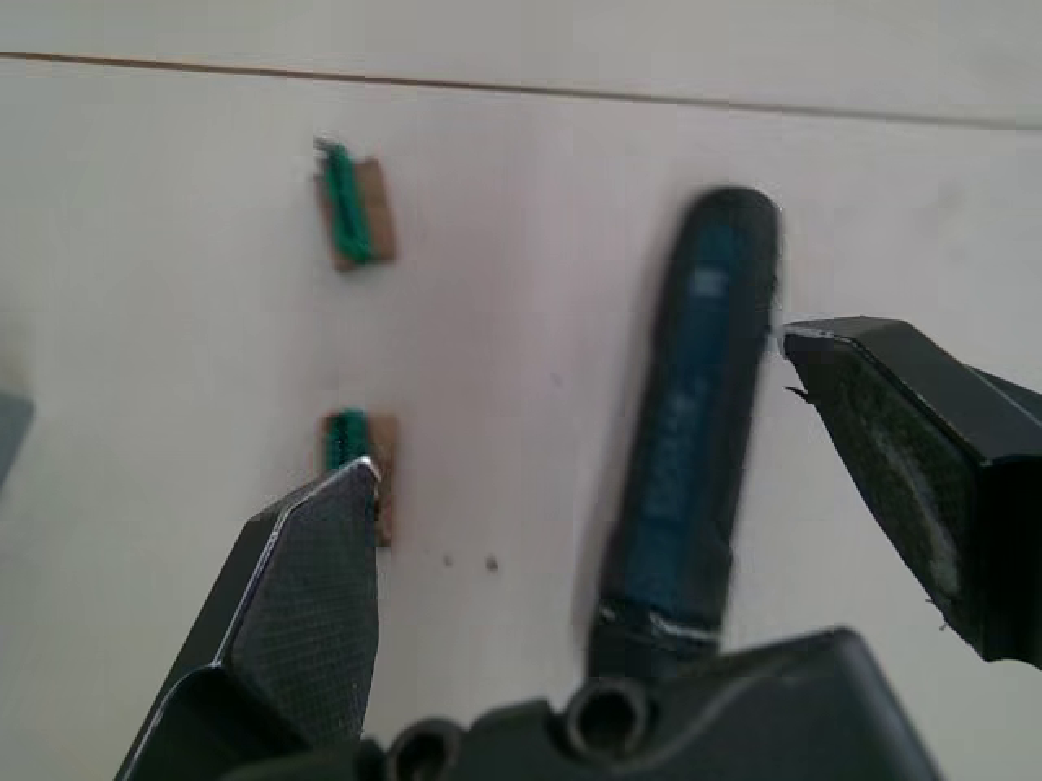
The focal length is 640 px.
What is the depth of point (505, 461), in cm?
20.7
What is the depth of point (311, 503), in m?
0.086
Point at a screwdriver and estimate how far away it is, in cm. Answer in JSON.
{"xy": [691, 427], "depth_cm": 19.2}
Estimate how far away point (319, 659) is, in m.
0.077
